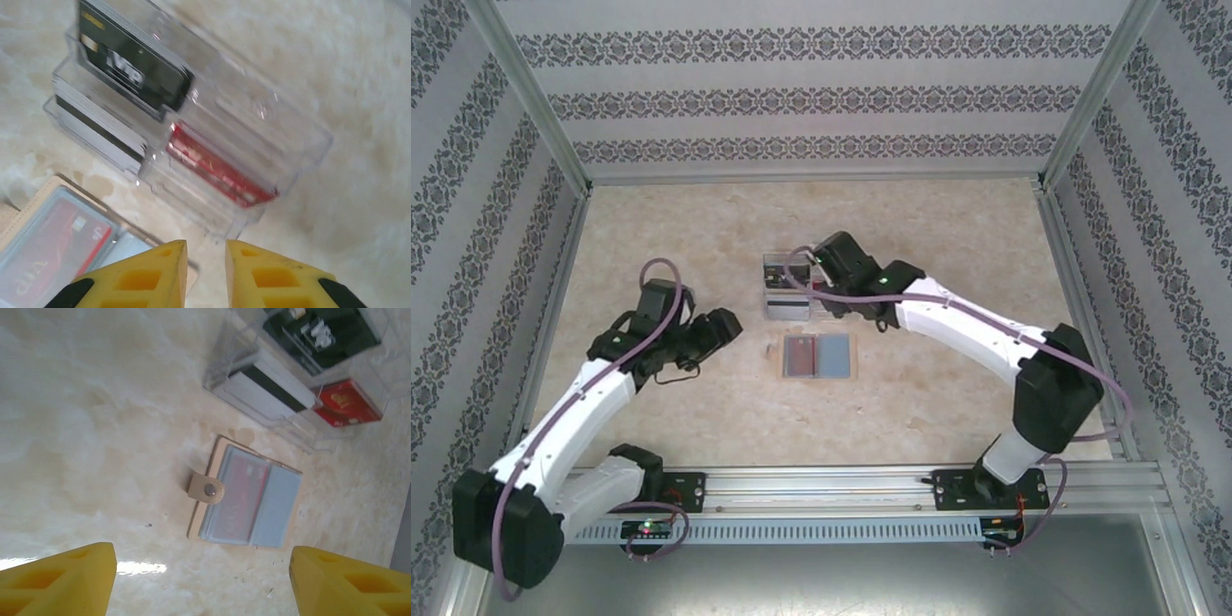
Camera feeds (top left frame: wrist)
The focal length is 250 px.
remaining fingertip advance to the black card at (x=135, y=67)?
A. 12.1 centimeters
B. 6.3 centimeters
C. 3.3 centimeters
A
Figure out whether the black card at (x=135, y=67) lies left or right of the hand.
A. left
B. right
A
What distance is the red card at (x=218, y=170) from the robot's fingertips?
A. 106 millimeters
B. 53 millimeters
A
